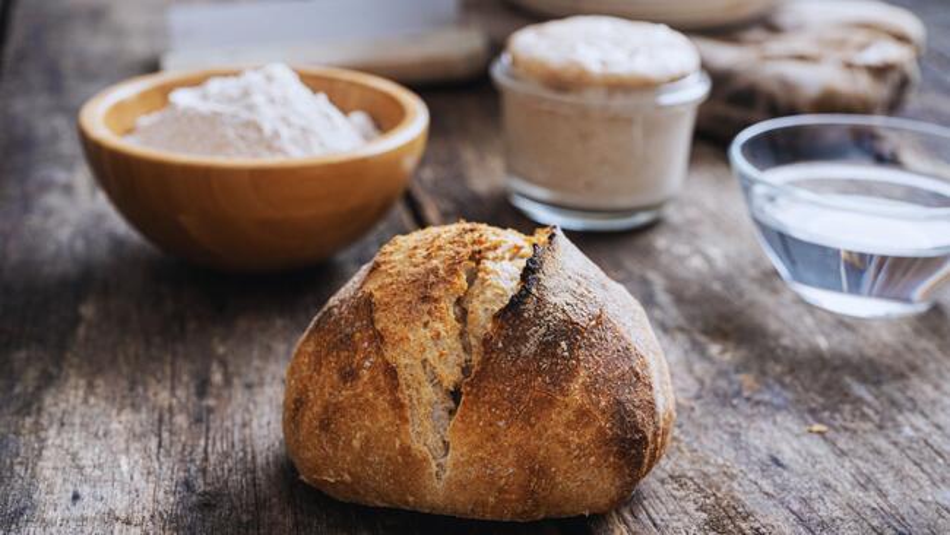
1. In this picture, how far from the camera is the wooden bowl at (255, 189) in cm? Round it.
Approximately 68cm
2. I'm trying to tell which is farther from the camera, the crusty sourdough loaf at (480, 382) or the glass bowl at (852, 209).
The glass bowl
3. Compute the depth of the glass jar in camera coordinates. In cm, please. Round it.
Approximately 77cm
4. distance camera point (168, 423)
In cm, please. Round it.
Approximately 63cm
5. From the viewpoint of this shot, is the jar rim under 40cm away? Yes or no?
No
